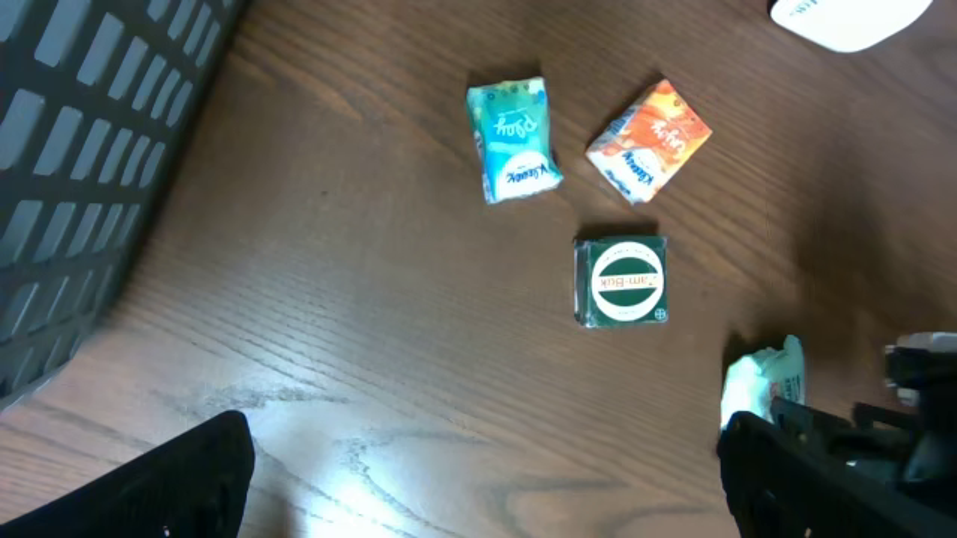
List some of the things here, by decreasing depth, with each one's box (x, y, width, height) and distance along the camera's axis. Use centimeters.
1. dark green box: [574, 236, 94, 91]; 34.2 cm
2. orange juice box: [586, 79, 126, 124]; 33.3 cm
3. teal candy packet: [467, 78, 95, 125]; 31.2 cm
4. gray plastic basket: [0, 0, 242, 409]; 18.6 cm

